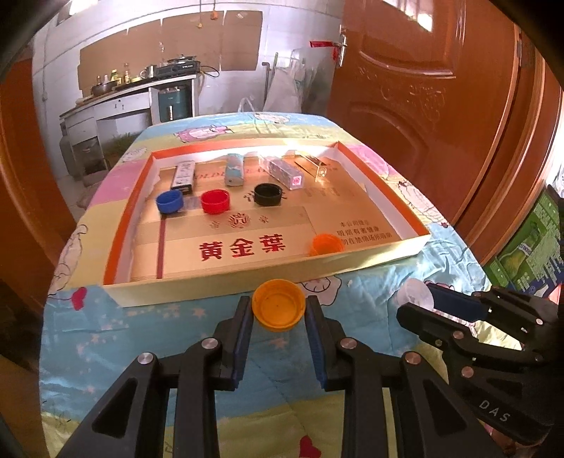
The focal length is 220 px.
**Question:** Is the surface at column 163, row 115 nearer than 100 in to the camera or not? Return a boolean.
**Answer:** True

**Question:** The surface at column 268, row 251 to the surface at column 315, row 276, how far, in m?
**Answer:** ~0.048 m.

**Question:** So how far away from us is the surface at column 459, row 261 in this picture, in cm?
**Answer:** ~21.3 cm.

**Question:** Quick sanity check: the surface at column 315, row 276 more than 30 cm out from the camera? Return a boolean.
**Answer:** False

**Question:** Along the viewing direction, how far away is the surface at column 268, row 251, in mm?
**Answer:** ~191 mm.

